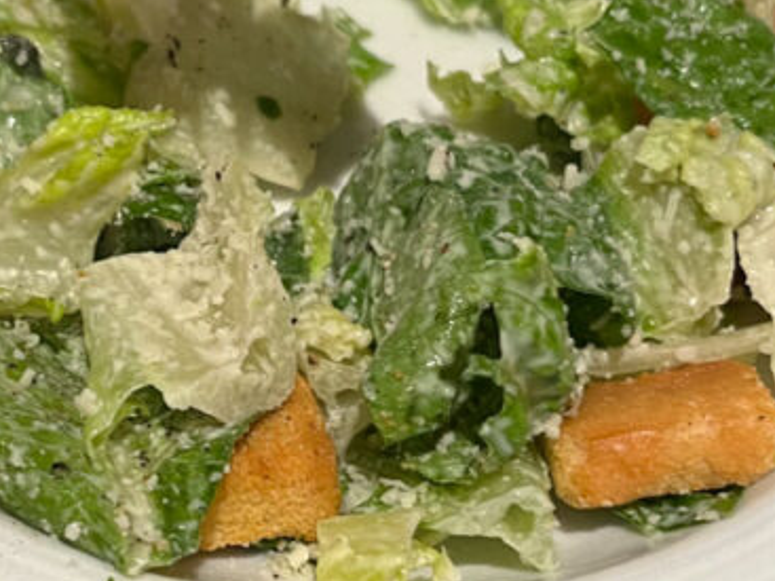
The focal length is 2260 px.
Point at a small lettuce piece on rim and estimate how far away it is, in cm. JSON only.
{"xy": [379, 558], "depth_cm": 30.0}
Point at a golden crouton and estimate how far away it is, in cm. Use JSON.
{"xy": [666, 434], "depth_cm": 30.2}
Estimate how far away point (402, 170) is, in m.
0.333
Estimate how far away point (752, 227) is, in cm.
32.2
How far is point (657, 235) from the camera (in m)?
0.326
